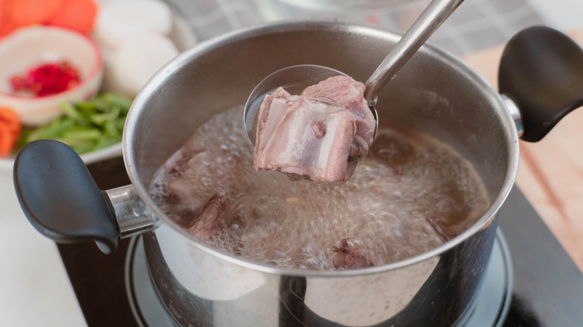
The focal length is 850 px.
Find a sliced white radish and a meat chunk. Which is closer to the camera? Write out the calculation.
Sliced white radish: pixel (140, 60), depth ≈ 64.8 cm
Meat chunk: pixel (315, 130), depth ≈ 43.5 cm
Depths: 43.5 < 64.8
Closer: meat chunk
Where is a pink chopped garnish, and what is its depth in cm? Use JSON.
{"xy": [47, 79], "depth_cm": 66.1}
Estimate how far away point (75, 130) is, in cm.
63.6
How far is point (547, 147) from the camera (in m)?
0.557
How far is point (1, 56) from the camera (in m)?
0.661
